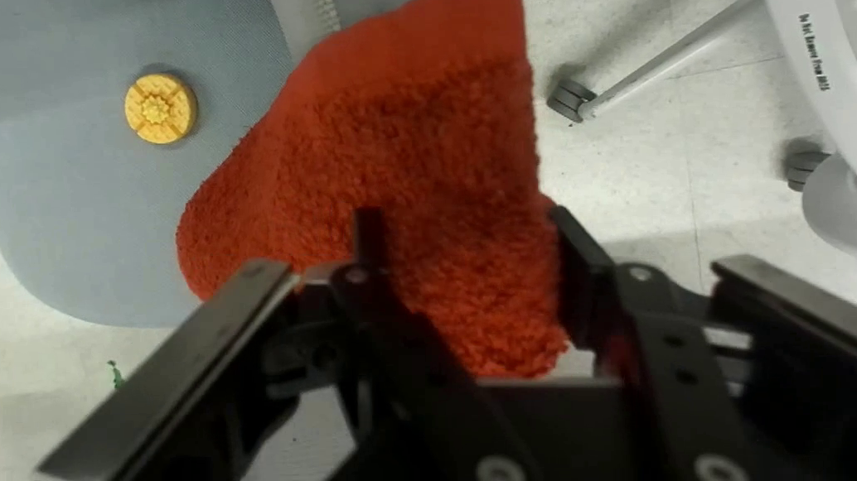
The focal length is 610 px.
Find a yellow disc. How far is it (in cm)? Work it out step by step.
Position in the image: (162, 101)
Endpoints: (124, 108), (196, 108)
Size in the image = 196 - 124 = 72 px
True size: about 7.5 cm
Depth = focal length * true size / size in the image = 610 * 7.5 / 72 = 63.5 cm
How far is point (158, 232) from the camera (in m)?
0.661
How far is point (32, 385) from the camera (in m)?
1.319
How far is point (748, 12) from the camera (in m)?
0.736
